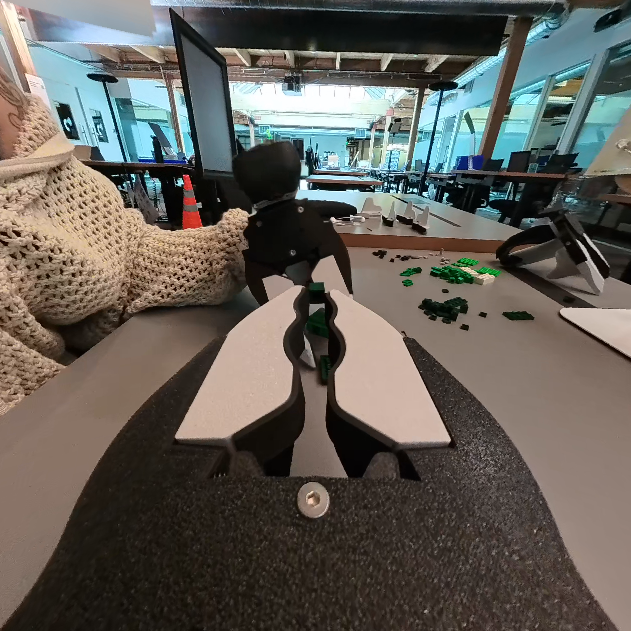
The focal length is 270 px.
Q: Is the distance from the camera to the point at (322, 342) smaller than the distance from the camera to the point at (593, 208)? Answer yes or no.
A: Yes.
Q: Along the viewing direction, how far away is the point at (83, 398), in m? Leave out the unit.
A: 0.21
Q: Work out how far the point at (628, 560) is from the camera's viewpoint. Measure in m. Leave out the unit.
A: 0.13
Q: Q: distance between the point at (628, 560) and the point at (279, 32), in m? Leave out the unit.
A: 5.82
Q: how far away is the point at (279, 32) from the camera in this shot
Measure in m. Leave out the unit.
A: 3.99
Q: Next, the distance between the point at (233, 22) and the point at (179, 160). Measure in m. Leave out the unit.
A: 2.16
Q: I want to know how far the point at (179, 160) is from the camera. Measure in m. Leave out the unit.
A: 3.92
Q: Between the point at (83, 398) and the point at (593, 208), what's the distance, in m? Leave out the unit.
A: 5.10
